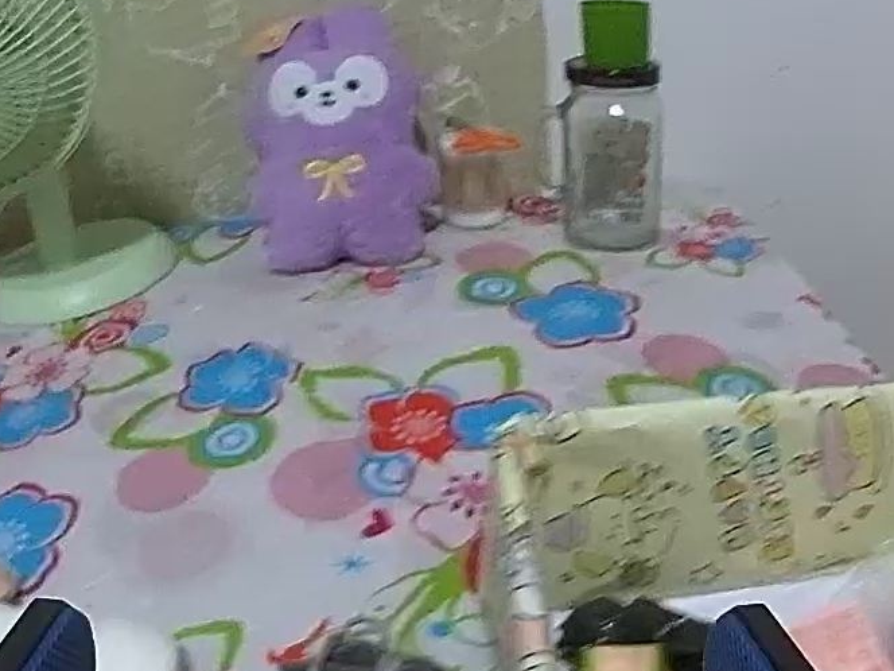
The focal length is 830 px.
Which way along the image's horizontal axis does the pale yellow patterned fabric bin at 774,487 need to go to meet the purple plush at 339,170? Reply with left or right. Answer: left
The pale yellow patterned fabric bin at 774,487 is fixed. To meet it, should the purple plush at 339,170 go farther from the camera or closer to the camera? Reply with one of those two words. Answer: closer
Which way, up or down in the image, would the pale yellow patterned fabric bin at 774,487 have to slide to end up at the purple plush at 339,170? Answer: up
